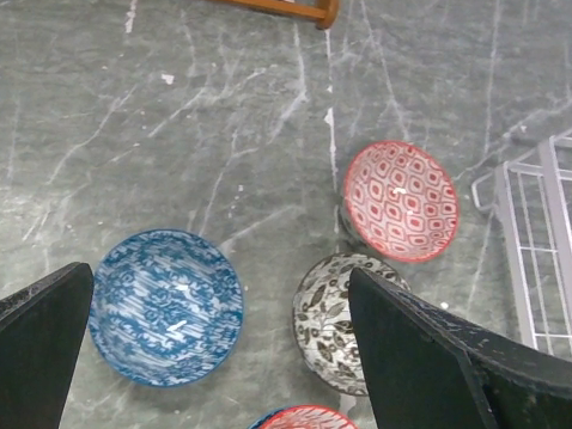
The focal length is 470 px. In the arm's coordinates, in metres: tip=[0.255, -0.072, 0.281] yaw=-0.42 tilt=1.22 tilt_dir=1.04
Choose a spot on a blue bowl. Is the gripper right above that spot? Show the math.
Blue bowl: pixel (165, 306)
Going straight down, the gripper lands at: (145, 340)
Error right in the image ≈ 0.016 m
Error up in the image ≈ 0.029 m
Image right, in the arm's axes = (cos(yaw), sin(yaw)) = (cos(-0.42), sin(-0.42)) = (0.913, -0.408)
Image up, in the arm's axes = (-sin(yaw), cos(yaw)) = (0.408, 0.913)
Move = error right × image right + error up × image up = 0.016 × (0.913, -0.408) + 0.029 × (0.408, 0.913) = (0.026, 0.020) m
New position = tip + move = (0.255, -0.072) + (0.026, 0.020) = (0.281, -0.052) m
Length of the move = √(0.026² + 0.020²) = 0.033 m
Lined up (within 0.02 m)? 0.033 ≥ 0.02, so no
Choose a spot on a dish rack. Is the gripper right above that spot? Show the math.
Dish rack: pixel (559, 250)
Going straight down, the gripper lands at: (145, 340)
Error right in the image ≈ 0.349 m
Error up in the image ≈ 0.077 m
Image right, in the arm's axes = (cos(yaw), sin(yaw)) = (cos(-0.42), sin(-0.42)) = (0.913, -0.408)
Image up, in the arm's axes = (-sin(yaw), cos(yaw)) = (0.408, 0.913)
Move = error right × image right + error up × image up = 0.349 × (0.913, -0.408) + 0.077 × (0.408, 0.913) = (0.350, -0.072) m
New position = tip + move = (0.255, -0.072) + (0.350, -0.072) = (0.605, -0.144) m
Length of the move = √(0.350² + (-0.072)²) = 0.357 m
Lined up (within 0.02 m)? 0.357 ≥ 0.02, so no
